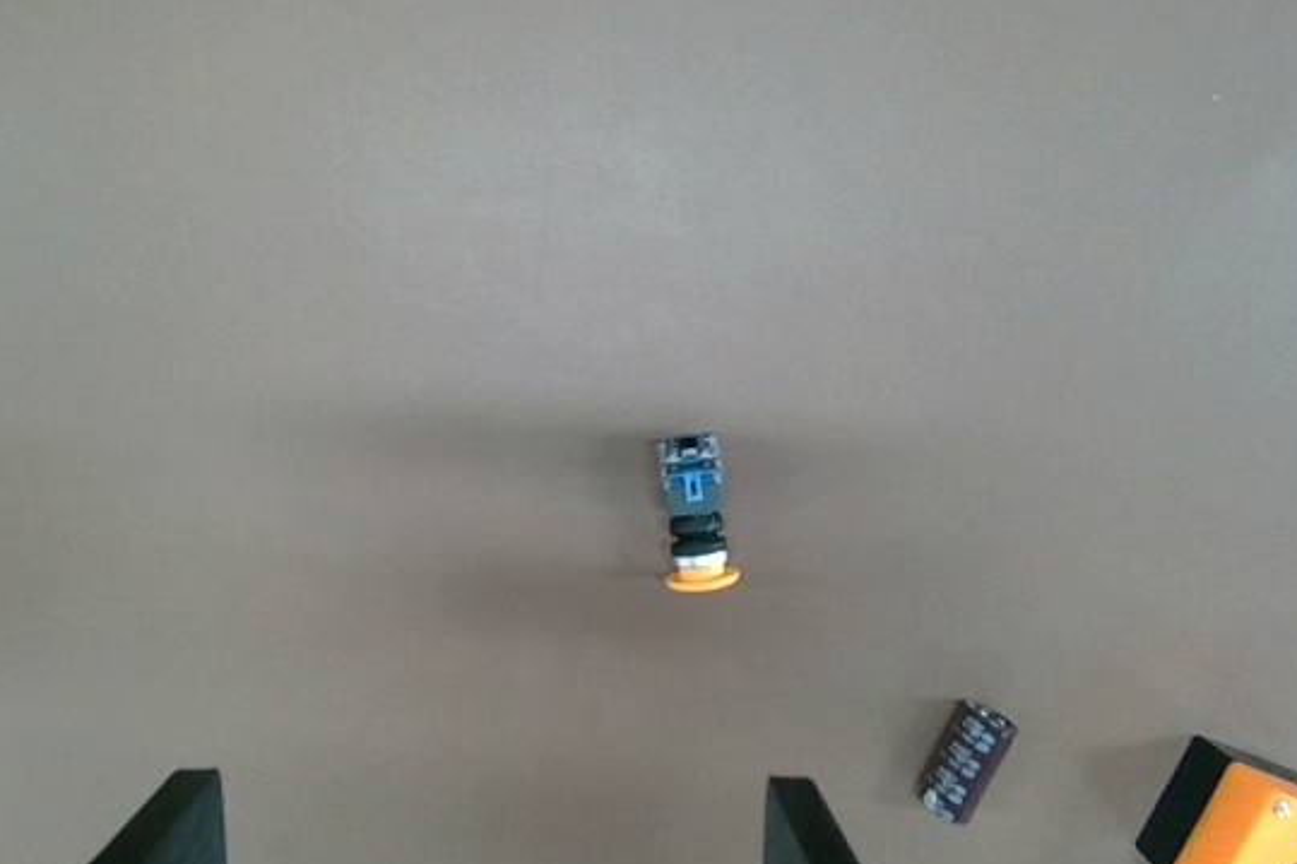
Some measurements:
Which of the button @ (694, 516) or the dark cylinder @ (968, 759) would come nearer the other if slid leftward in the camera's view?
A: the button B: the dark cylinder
B
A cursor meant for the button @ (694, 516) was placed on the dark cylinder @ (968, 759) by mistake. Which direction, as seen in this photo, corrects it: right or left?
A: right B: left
B
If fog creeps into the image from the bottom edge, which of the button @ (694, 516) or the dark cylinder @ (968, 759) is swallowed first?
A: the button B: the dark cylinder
B
